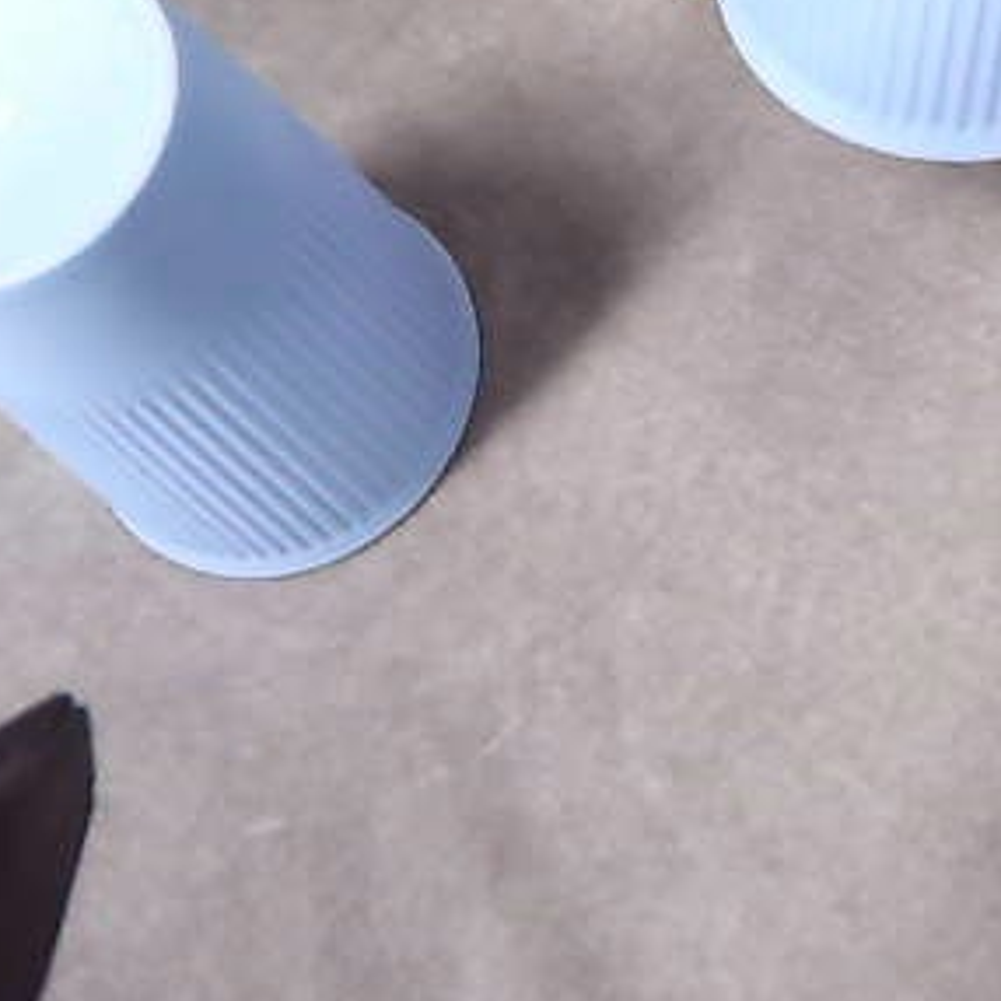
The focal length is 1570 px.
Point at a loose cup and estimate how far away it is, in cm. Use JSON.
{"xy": [124, 246], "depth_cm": 21.6}
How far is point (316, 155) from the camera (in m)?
0.253
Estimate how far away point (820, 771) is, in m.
0.271
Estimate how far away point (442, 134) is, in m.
0.331
